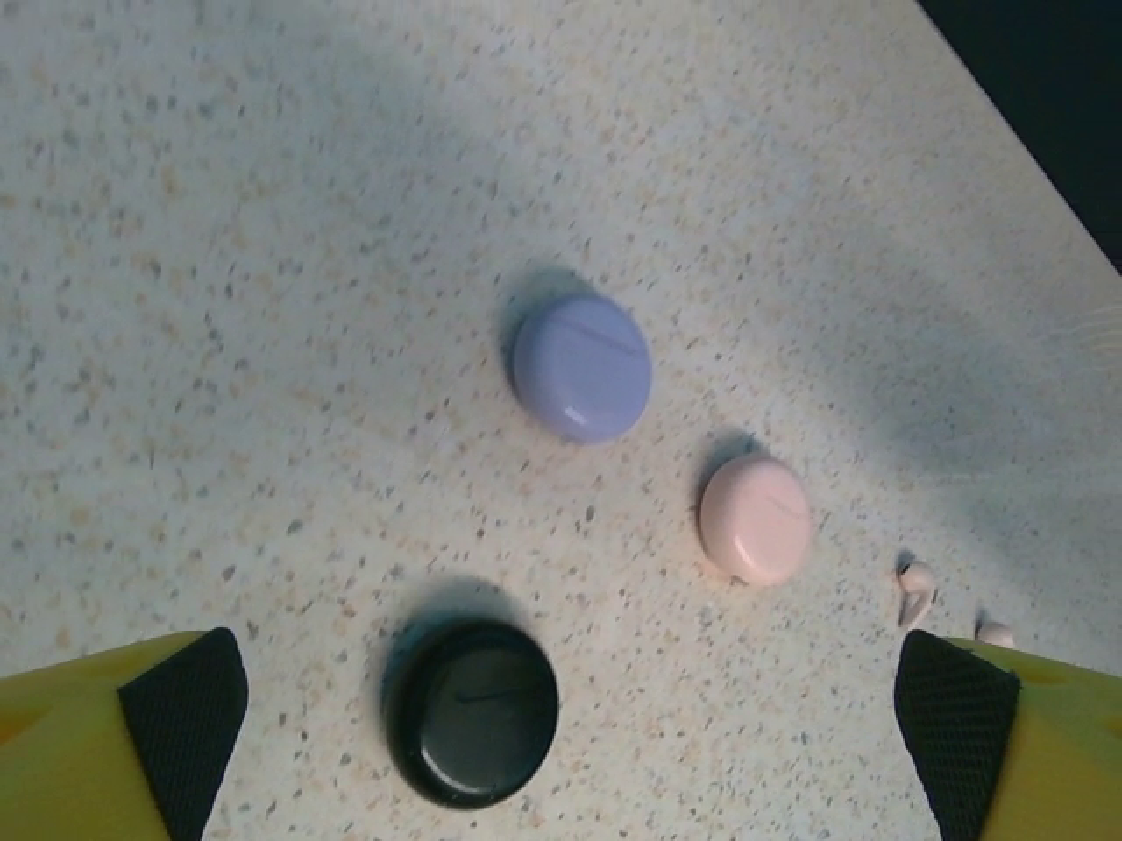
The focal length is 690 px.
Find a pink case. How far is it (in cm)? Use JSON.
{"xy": [756, 519], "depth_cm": 24.7}
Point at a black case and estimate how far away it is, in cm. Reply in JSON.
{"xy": [472, 687], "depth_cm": 17.7}
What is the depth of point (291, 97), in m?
0.195
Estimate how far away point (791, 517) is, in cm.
25.6
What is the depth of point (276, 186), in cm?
18.8
